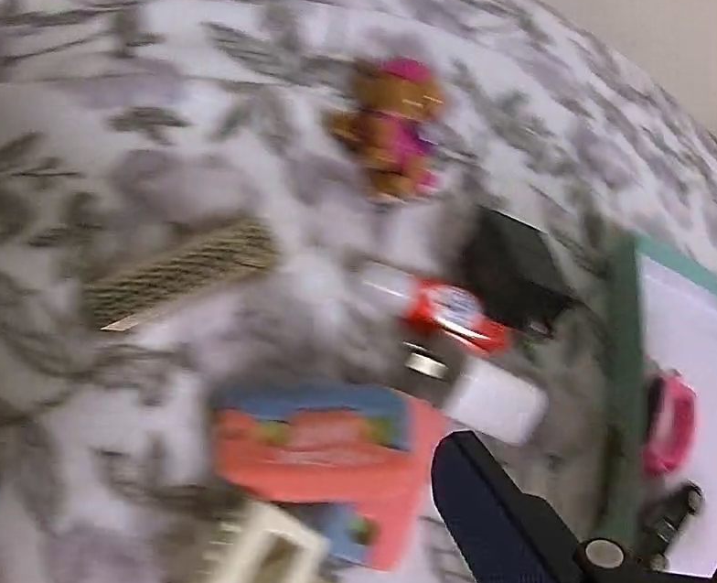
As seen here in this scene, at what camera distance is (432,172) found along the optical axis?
0.971ft

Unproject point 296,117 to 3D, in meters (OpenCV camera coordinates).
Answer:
(-0.029, -0.088, 0.275)

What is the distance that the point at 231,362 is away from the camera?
0.722ft

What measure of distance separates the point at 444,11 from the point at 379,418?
0.974 feet

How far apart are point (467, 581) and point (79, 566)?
0.163 meters

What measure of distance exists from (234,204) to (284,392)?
0.091 meters

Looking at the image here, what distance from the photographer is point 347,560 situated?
194mm

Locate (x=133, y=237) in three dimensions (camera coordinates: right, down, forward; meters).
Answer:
(-0.094, -0.023, 0.223)

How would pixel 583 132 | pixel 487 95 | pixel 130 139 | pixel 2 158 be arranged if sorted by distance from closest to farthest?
pixel 2 158, pixel 130 139, pixel 487 95, pixel 583 132

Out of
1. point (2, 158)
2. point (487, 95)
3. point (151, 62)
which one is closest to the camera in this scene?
point (2, 158)

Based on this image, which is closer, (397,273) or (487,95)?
(397,273)

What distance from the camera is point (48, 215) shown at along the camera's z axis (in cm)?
21.1

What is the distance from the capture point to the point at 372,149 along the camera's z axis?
25.6cm

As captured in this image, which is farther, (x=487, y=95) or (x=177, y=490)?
(x=487, y=95)

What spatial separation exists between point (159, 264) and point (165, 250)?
0.063 feet

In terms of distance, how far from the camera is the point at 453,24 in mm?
358

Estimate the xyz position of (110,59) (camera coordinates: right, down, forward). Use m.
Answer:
(-0.122, -0.121, 0.251)

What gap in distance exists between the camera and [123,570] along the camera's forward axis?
175 mm

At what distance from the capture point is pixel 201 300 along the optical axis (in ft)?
0.736

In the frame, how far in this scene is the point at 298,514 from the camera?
0.207 metres

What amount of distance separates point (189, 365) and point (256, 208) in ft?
0.259

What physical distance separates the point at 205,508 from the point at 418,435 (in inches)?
3.38
